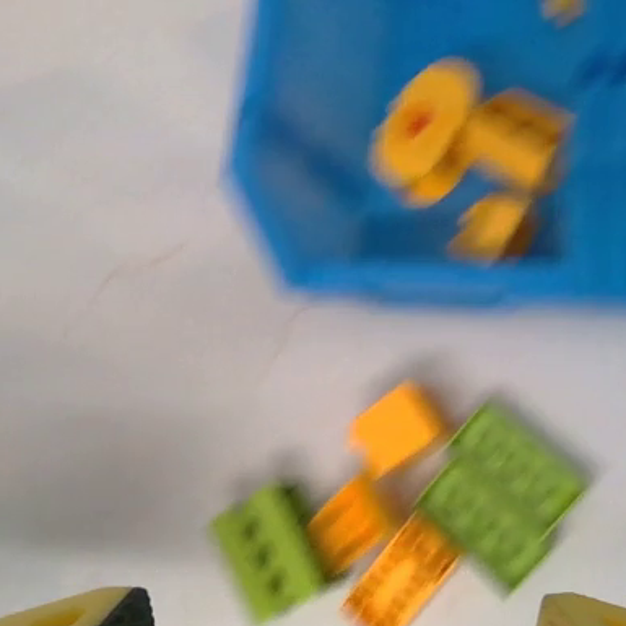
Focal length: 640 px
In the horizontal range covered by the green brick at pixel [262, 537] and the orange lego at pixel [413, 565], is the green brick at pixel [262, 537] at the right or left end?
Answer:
Left.
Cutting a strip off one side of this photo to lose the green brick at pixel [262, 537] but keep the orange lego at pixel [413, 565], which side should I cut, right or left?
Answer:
Left.
